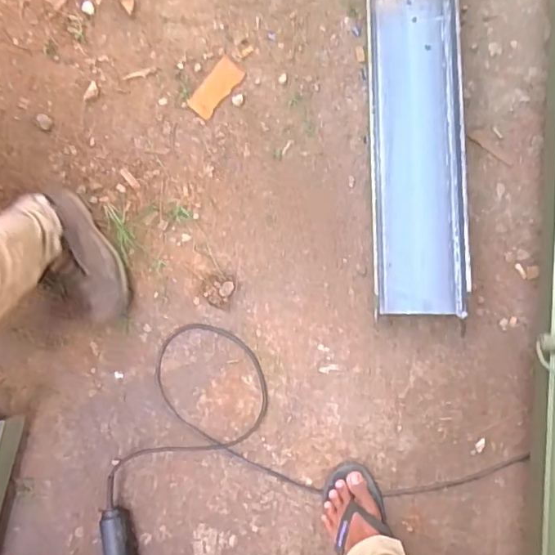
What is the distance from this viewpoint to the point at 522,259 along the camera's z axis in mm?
1003

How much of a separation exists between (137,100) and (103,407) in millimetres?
629

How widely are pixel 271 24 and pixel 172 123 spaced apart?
0.280 m

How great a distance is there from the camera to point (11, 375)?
1124 millimetres

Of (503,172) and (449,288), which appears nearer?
(449,288)

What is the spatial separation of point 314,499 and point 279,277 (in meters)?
0.424

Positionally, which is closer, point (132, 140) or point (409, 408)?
point (409, 408)

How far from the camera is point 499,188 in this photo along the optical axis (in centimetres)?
101.7

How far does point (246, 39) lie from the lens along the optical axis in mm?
1107

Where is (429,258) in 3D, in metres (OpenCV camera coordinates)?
(0.249, -0.031, 0.897)

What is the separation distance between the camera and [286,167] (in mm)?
1072

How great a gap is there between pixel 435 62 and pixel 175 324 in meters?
0.673

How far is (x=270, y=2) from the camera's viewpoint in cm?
111.0

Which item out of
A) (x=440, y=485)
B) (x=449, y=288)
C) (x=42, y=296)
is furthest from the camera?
(x=42, y=296)

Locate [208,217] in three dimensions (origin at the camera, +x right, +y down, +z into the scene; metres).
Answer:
(-0.137, -0.119, 1.082)

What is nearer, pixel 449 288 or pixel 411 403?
pixel 449 288

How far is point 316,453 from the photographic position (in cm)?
102.9

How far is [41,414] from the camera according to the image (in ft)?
3.637

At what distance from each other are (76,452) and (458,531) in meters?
0.751

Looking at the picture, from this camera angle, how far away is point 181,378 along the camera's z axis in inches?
42.45

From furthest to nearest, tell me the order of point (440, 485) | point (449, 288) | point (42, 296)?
point (42, 296), point (440, 485), point (449, 288)

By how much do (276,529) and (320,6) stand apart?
102.0 cm

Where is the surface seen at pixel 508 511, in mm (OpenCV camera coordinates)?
(411, 416, 975)
